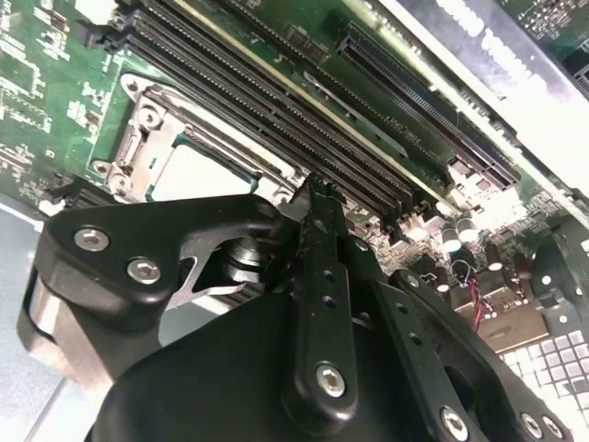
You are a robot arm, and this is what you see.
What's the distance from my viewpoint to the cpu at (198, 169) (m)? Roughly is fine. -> About 0.17 m.
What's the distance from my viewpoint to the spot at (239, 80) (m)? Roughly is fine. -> About 0.14 m.
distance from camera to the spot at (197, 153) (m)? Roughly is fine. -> About 0.16 m.
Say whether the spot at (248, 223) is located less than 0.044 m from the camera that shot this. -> Nope.
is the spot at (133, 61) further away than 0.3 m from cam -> Nope.
